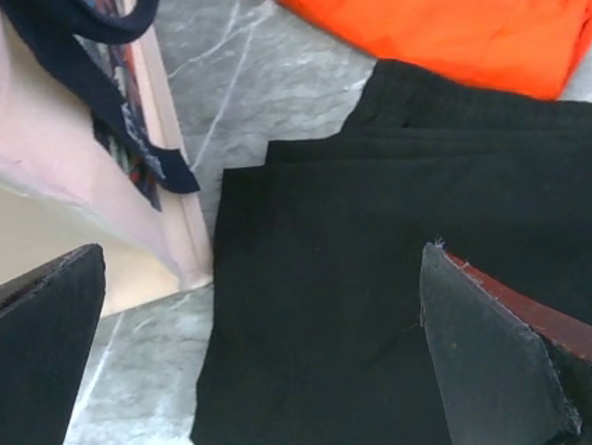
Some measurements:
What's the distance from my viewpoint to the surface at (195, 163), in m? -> ~0.410 meters
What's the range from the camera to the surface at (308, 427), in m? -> ~0.342 meters
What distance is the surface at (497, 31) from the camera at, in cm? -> ~39.7 centimeters
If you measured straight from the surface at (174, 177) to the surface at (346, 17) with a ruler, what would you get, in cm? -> ~18.1 centimeters
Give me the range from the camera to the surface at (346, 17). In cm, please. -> ~41.7 centimeters
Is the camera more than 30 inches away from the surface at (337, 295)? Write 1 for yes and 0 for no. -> 0
